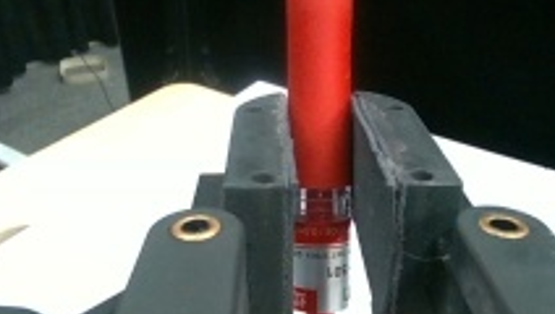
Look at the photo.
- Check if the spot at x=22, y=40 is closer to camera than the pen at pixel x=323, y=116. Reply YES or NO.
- NO
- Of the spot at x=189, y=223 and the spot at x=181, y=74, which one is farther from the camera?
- the spot at x=181, y=74
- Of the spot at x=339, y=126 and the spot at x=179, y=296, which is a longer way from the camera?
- the spot at x=339, y=126
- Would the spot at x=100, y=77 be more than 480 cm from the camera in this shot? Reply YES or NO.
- NO
